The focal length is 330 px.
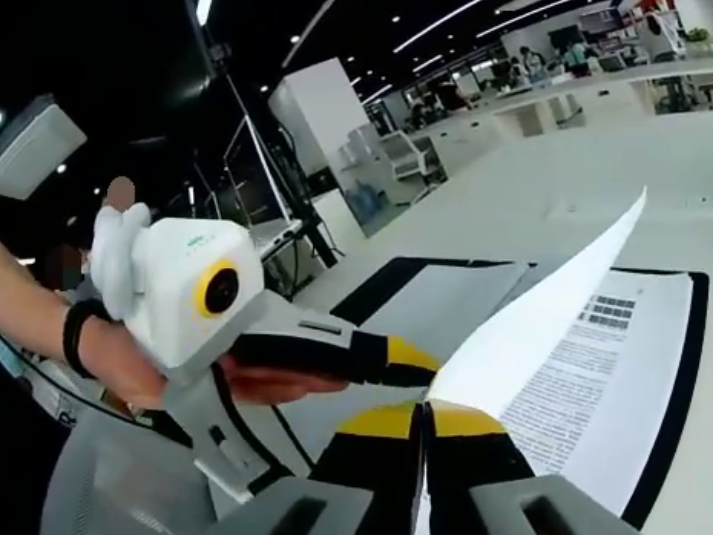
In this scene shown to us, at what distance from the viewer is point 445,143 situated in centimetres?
282.2

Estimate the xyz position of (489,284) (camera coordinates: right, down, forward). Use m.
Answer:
(0.148, 0.019, 0.339)

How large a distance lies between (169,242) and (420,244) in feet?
1.64

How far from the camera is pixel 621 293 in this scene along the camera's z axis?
210 millimetres

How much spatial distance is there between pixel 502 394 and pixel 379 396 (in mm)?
186

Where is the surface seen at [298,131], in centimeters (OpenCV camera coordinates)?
(-92.9, -200.5, 449.3)

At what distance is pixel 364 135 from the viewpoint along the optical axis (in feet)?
12.31

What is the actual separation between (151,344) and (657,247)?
16.36 inches

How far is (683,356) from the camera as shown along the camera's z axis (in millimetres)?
130

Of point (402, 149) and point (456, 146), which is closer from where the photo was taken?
point (456, 146)

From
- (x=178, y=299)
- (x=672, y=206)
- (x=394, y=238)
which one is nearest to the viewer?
(x=178, y=299)

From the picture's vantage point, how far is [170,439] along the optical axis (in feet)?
1.16

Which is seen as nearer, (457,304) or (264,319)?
(264,319)

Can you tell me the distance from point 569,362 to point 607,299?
0.249ft

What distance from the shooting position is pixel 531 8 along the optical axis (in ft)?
12.26

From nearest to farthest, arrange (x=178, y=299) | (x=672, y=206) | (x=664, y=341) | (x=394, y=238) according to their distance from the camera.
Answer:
1. (x=178, y=299)
2. (x=664, y=341)
3. (x=672, y=206)
4. (x=394, y=238)

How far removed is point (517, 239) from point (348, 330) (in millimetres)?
319

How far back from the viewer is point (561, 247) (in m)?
0.33

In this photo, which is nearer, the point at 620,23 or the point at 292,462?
the point at 292,462

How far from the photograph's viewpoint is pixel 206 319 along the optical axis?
13.2 centimetres

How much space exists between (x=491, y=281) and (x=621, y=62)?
4.14 m

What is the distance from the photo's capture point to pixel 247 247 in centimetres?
14.6

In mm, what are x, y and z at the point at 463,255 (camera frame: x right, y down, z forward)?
(156, -18, 455)
